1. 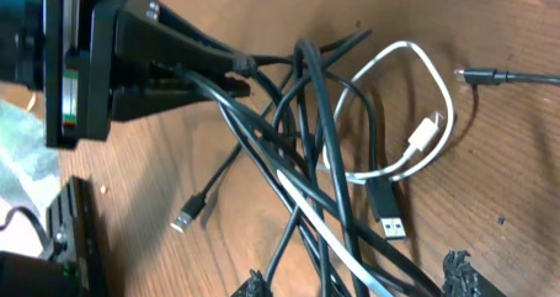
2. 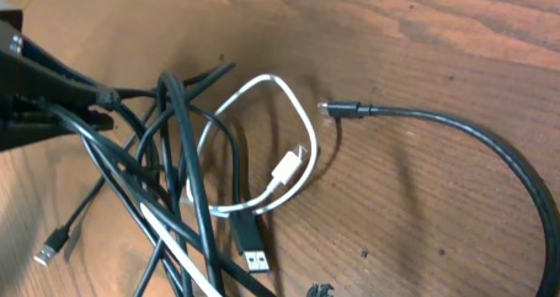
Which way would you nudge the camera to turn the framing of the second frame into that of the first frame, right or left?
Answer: left
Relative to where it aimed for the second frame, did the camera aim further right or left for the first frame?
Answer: left
